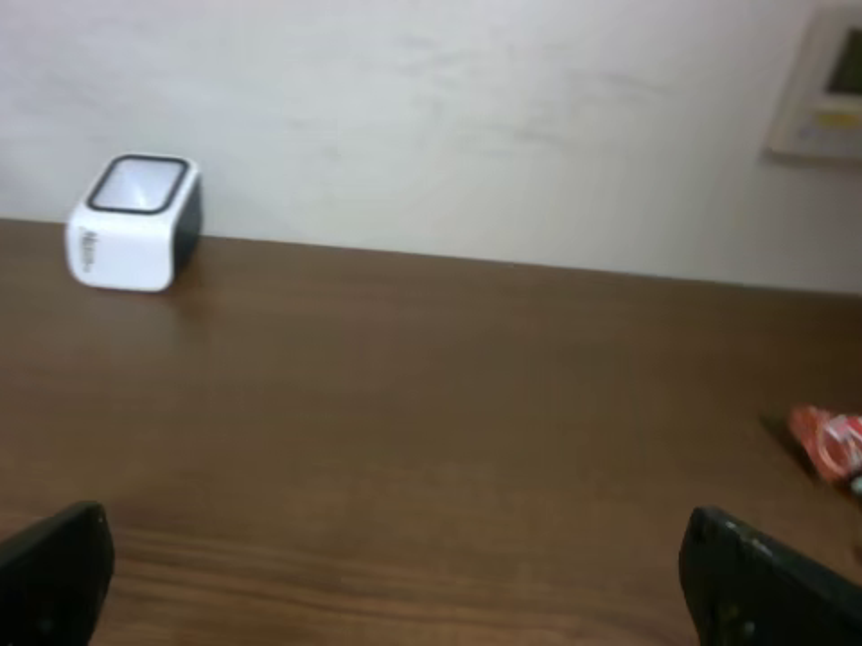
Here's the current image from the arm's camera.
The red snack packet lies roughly 0.387 m from the fingertips.
